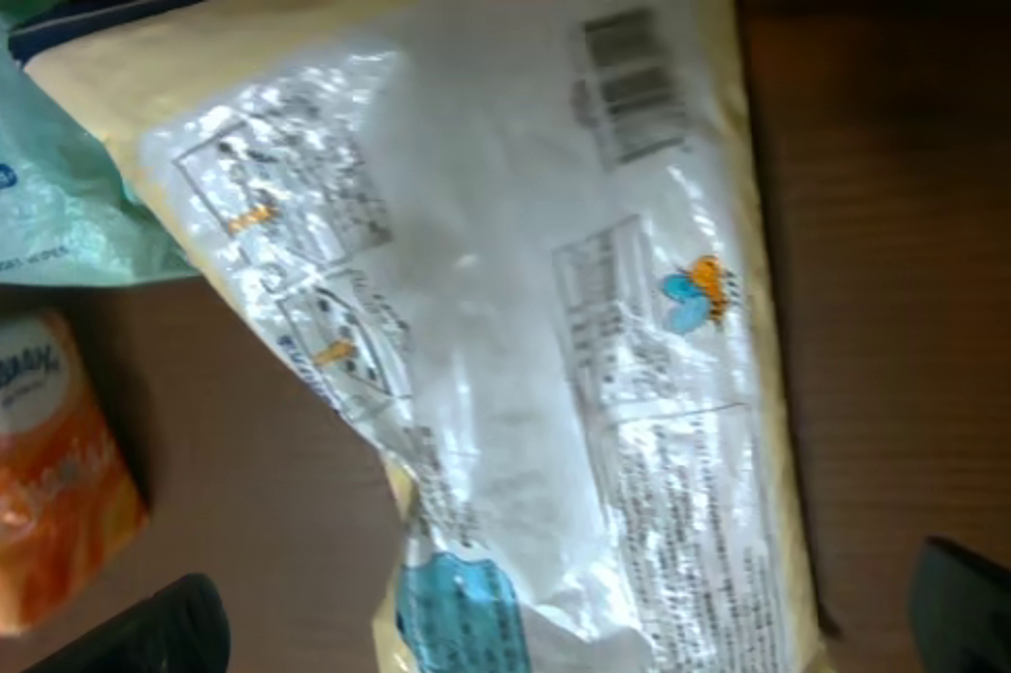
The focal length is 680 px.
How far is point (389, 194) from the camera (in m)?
0.12
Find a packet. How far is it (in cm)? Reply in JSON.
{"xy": [15, 505], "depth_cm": 16.3}
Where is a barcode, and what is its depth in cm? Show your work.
Position in the image: (627, 55)
Opposite edges: (601, 93), (671, 76)
Span in the image = sqrt((671 - 601)^2 + (93 - 76)^2) = 72 px
Physical span: about 1.3 cm
Distance = focal length * physical span / span in the image = 680 * 1.3 / 72 = 12.3 cm
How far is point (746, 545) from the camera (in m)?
0.16
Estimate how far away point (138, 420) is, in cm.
20.1
